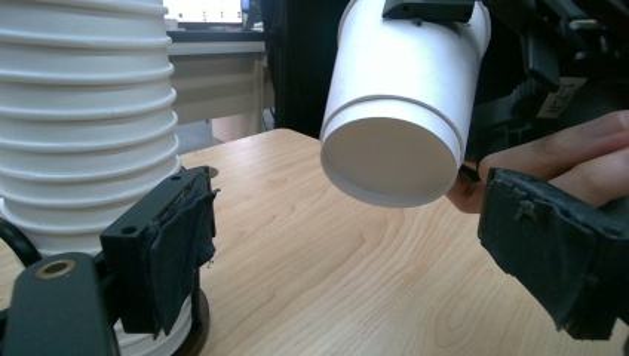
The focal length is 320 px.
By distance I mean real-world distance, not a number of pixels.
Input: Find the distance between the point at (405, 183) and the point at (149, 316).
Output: The distance from the point at (405, 183) to the point at (149, 316) is 11 centimetres.
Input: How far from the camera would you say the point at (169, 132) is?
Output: Along the camera's viewing axis, the point at (169, 132) is 17 centimetres out.
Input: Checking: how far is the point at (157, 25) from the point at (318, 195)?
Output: Measured point to point, the point at (157, 25) and the point at (318, 195) are 33 centimetres apart.
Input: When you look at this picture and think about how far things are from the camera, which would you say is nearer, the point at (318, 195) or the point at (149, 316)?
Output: Comparing the point at (318, 195) with the point at (149, 316), the nearer to the camera is the point at (149, 316).
